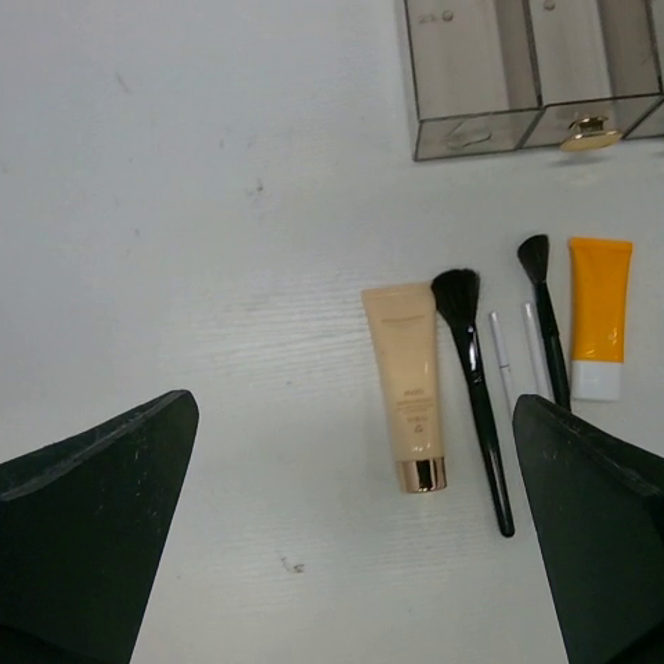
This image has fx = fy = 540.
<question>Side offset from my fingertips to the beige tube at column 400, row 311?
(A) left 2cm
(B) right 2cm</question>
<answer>(B)</answer>
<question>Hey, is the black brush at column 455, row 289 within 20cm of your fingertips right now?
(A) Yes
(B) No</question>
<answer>(B)</answer>
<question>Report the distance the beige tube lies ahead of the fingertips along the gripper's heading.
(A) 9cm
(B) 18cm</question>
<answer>(B)</answer>
